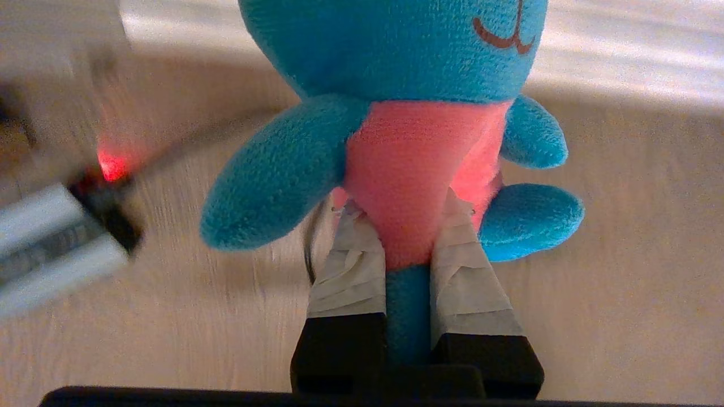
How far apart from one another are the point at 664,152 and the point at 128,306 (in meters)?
0.876

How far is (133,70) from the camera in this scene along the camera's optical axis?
1.245 ft

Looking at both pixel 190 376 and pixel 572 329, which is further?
pixel 572 329

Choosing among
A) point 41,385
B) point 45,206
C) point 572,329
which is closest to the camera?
point 45,206

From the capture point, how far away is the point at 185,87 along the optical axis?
0.398m

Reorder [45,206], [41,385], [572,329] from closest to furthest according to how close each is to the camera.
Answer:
[45,206] < [41,385] < [572,329]

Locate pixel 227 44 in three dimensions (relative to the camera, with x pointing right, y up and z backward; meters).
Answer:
(-0.126, 0.153, -0.344)

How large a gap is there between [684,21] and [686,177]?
0.352m

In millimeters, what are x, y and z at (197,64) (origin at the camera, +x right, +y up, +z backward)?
(-175, 153, -392)

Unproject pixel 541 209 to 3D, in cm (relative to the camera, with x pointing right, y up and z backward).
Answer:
(6.8, -0.1, -13.9)

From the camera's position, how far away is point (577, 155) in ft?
1.902

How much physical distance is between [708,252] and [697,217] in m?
0.117

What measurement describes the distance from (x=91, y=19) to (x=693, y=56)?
683mm

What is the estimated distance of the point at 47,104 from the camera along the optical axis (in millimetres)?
373

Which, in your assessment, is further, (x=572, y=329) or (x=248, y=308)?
(x=572, y=329)

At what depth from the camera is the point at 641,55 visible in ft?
1.494

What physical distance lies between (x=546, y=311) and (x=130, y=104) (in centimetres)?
75.4

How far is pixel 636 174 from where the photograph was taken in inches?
24.94

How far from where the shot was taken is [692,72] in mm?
488

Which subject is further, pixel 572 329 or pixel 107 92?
pixel 572 329

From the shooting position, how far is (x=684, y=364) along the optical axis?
33.01 inches

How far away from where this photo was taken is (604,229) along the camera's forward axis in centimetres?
66.6

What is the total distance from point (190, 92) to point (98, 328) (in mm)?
339
